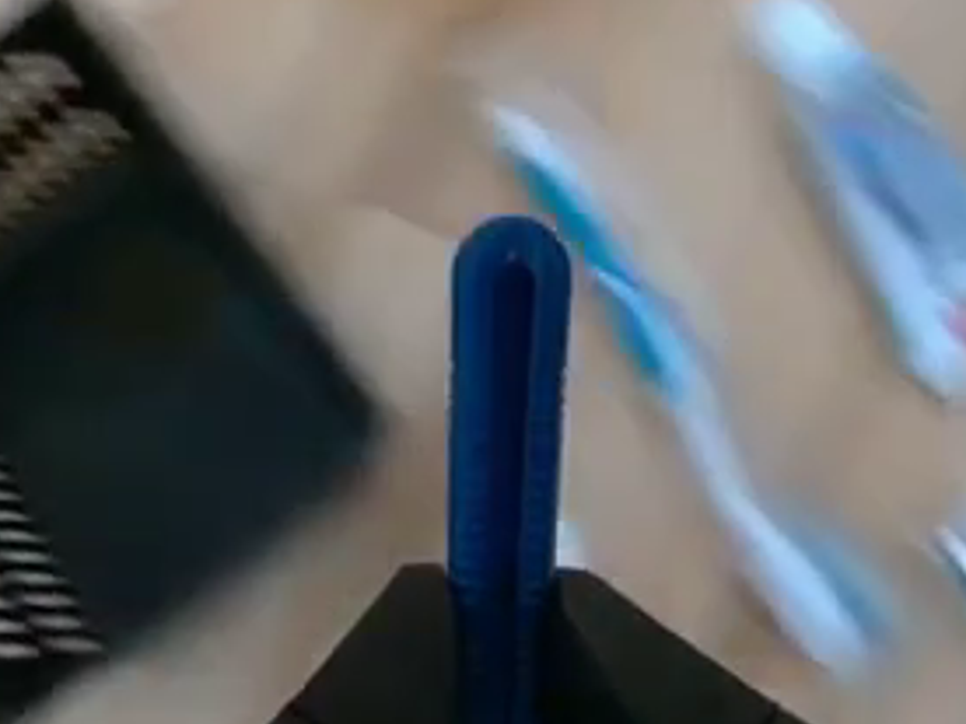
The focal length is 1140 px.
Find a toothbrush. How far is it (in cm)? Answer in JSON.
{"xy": [803, 575], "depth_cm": 25.3}
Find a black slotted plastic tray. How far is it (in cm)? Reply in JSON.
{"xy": [96, 400], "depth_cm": 31.4}
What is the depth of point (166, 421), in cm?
30.7
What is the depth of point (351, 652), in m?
0.086
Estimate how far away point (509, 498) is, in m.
0.094
